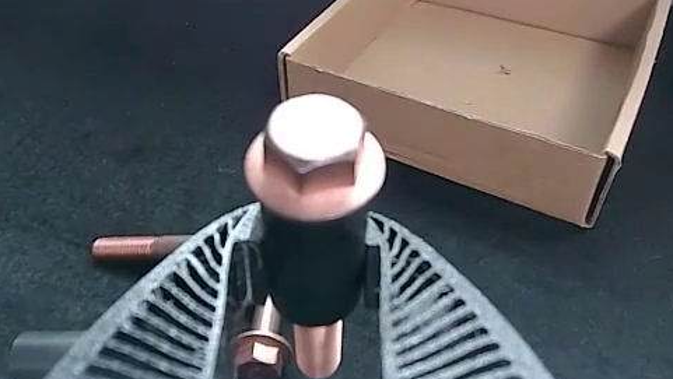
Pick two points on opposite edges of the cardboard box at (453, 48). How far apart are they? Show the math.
True size ~ 16.0 cm
Edge pixels: (330, 5), (636, 112)
Size in the image = sqrt((636 - 330)**2 + (112 - 5)**2) = 324 px
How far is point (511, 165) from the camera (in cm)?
26.1
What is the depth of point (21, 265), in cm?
26.2
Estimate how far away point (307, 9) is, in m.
0.42
